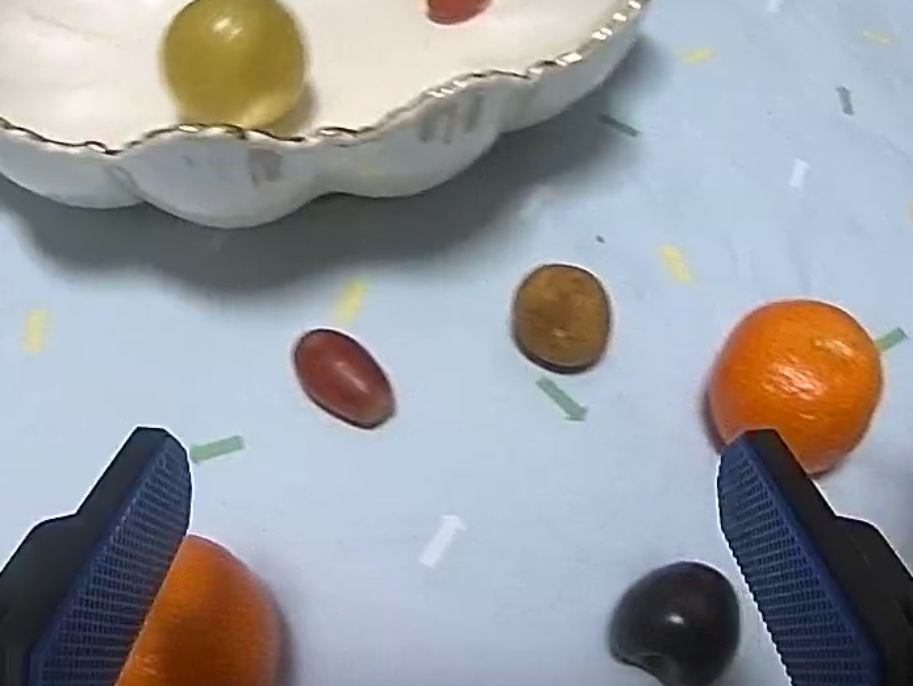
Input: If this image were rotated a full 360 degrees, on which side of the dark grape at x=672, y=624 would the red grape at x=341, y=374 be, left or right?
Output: left
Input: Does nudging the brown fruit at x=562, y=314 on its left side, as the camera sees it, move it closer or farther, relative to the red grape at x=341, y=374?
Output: farther
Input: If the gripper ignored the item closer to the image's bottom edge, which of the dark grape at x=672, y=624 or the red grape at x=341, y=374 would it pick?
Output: the red grape
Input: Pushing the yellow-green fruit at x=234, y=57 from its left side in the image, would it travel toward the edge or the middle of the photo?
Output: the middle
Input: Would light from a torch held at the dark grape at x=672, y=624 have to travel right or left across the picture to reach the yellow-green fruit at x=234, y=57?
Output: left
